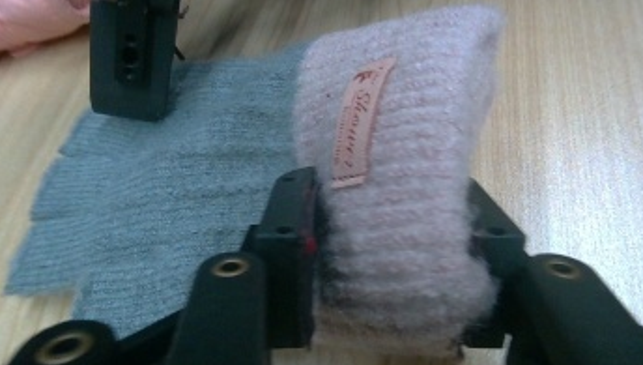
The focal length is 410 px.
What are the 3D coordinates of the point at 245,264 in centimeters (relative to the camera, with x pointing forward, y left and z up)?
(6.9, 1.3, -1.4)

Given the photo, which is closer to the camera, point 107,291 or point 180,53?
point 107,291

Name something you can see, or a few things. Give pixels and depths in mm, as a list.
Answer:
- grey knitted glove (152, 199): 128 mm

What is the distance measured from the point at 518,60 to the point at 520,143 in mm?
35

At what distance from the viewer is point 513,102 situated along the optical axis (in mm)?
134

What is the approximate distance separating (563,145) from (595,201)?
0.020 metres

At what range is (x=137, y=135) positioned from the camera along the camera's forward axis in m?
0.153

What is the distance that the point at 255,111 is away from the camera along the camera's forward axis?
0.466 ft

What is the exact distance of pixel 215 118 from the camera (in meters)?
0.143

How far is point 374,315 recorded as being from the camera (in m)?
0.080

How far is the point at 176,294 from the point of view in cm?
10.8

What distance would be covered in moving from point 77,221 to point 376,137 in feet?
0.343

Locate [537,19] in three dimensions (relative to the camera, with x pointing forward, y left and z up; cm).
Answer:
(14.8, -8.0, 6.0)

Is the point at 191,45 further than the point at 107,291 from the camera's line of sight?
Yes

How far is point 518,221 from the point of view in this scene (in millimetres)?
114

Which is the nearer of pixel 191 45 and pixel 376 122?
pixel 376 122

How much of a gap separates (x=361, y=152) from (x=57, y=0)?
17.8 cm

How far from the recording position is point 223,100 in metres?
0.150
